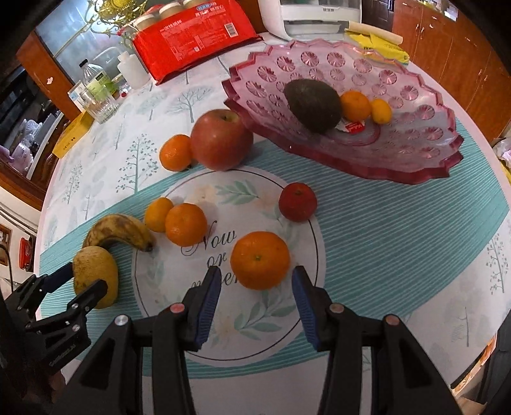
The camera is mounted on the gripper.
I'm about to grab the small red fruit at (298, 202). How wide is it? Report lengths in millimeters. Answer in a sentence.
The real-world width of the small red fruit at (298, 202) is close to 32 millimeters.

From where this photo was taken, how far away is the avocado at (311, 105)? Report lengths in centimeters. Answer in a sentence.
The camera sees the avocado at (311, 105) at a depth of 16.6 centimeters.

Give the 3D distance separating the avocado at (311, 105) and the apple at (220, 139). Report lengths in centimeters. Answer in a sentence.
distance from the avocado at (311, 105) to the apple at (220, 139) is roughly 9.7 centimeters

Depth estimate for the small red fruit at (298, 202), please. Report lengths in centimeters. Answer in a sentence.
The distance between the lens and the small red fruit at (298, 202) is 15.4 centimeters.

